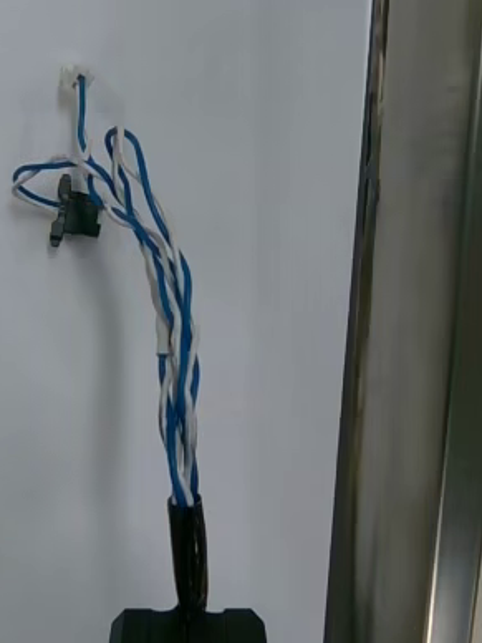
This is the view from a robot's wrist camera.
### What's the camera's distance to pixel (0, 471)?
I'd say 0.151 meters.

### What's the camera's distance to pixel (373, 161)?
I'd say 0.149 meters.

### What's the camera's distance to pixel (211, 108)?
I'd say 0.141 meters.

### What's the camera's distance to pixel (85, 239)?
I'd say 0.142 meters.

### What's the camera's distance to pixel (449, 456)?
I'd say 0.138 meters.

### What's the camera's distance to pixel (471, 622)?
I'd say 0.149 meters.

